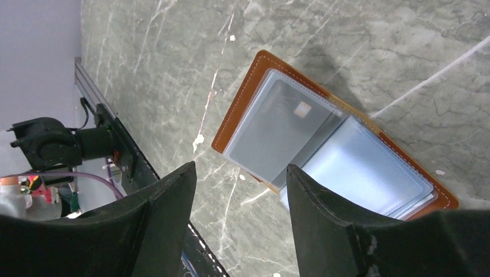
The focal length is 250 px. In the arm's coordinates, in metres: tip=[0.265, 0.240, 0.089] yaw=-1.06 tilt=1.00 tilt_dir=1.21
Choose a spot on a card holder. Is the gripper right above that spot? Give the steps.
Card holder: pixel (286, 118)
Where the gripper would land: (299, 151)
Gap right in the picture ≈ -0.005 m
Gap up in the picture ≈ 0.027 m
Picture right, in the arm's axes = (cos(yaw), sin(yaw)) = (cos(-1.06), sin(-1.06)) = (0.489, -0.872)
Picture up, in the arm's axes = (-sin(yaw), cos(yaw)) = (0.872, 0.489)
Move = gap right × picture right + gap up × picture up = -0.005 × (0.489, -0.872) + 0.027 × (0.872, 0.489) = (0.021, 0.018) m
New position = tip + move = (0.265, 0.240) + (0.021, 0.018) = (0.286, 0.258) m
Length of the move = √(0.021² + 0.018²) = 0.028 m
Lined up (within 0.02 m)? 0.028 ≥ 0.02, so no
